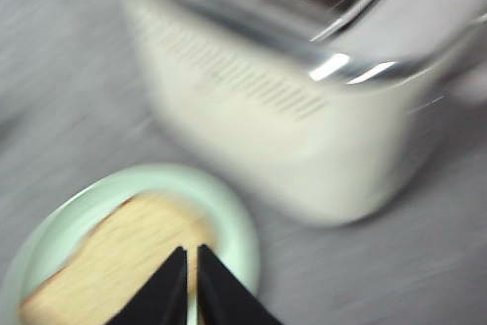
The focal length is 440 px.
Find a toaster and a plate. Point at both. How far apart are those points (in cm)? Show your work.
Toaster: pixel (261, 105), depth ≈ 29.8 cm
Plate: pixel (231, 214), depth ≈ 39.2 cm
Gap in the image plane ≈ 8.7 cm
Depth gap = 39.2 − 29.8 = 9.4 cm
Straight-line distance = √(gap in the image plane² + depth gap²) = √(8.7² + 9.4²) = 12.8 cm
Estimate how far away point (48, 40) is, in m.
0.615
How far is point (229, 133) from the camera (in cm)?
35.7
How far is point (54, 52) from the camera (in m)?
0.597
